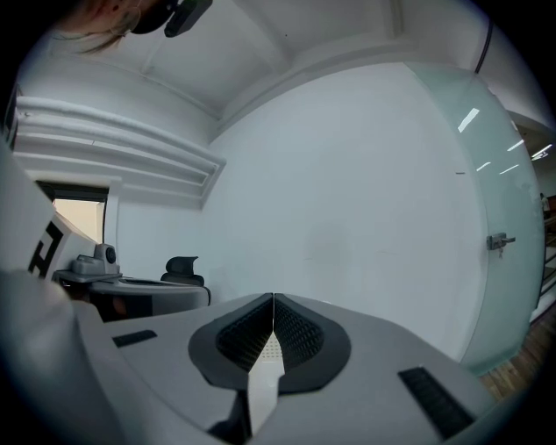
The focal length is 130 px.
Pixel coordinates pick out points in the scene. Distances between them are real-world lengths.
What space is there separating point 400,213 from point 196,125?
2346 millimetres

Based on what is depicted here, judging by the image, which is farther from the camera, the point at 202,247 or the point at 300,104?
the point at 202,247

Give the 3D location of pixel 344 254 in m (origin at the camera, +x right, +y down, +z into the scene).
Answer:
(0.389, 0.184, 0.725)

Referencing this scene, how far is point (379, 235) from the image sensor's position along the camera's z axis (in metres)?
0.636

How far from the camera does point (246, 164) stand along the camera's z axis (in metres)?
1.157

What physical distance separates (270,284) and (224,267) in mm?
557

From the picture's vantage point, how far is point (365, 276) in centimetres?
65.3

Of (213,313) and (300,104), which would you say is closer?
(213,313)

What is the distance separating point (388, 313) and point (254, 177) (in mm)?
1359

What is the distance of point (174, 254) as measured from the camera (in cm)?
117.5

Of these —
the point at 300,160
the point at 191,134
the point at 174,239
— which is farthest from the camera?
the point at 191,134

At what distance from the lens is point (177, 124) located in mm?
1202

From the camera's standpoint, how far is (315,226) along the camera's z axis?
823mm

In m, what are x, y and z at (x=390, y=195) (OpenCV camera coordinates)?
(0.629, -0.155, 0.611)

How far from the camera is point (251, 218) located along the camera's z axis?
108.8cm

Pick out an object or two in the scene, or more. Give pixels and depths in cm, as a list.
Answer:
- white wall (347, 191): 73.4 cm

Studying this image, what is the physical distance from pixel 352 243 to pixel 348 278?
0.210 meters

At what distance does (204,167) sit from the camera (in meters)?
1.321
